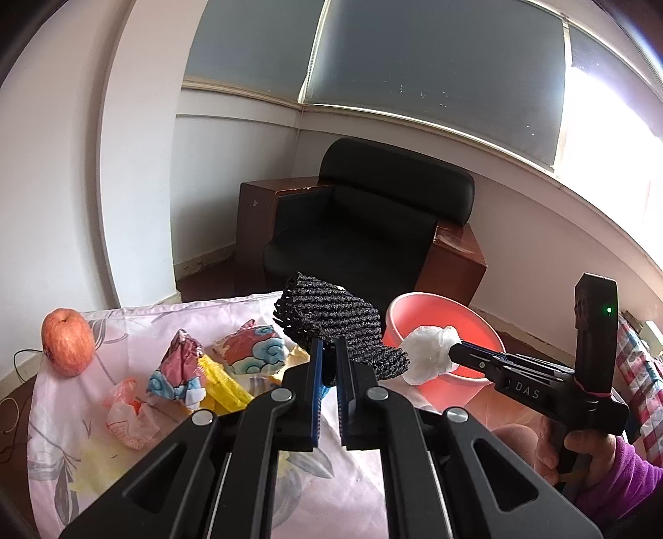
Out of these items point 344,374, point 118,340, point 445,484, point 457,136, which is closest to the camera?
point 445,484

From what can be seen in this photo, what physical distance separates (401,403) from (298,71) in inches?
70.62

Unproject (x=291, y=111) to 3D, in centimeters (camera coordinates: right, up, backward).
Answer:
(-23.9, 106.6, -133.5)

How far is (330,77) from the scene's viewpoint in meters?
1.258

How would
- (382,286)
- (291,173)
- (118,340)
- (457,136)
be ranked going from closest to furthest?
(118,340) < (382,286) < (457,136) < (291,173)

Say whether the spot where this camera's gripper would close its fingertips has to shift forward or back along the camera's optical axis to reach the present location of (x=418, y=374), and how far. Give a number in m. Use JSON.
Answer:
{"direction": "forward", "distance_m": 0.107}

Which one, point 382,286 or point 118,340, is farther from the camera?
point 382,286

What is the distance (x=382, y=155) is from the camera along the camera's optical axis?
1189 mm

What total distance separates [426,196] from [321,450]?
1.174 m

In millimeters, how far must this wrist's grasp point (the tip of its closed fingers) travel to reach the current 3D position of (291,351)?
194

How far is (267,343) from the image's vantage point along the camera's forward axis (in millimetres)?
271

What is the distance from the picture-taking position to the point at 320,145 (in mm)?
1515

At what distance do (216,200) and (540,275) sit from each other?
6.240ft

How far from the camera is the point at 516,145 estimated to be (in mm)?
938

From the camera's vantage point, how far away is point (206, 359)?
249 mm

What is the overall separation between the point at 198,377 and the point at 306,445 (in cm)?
19.3

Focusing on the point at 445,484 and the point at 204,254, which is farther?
the point at 204,254

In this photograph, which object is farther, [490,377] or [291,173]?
[291,173]

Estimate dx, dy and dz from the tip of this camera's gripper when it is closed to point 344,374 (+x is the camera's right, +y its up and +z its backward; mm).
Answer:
(6, -2, 35)

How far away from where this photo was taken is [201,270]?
1.306 metres

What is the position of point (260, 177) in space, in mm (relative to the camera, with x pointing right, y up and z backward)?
(-431, 645, -1460)

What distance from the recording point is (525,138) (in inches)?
35.04

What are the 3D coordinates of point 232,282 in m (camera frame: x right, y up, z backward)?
(-0.509, -0.010, -1.275)

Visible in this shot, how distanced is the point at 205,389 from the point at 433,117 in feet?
4.952

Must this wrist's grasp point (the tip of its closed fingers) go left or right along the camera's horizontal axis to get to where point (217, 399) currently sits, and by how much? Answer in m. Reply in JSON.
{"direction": "left", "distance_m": 0.113}

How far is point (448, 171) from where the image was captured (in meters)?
1.092

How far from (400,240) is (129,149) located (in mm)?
1160
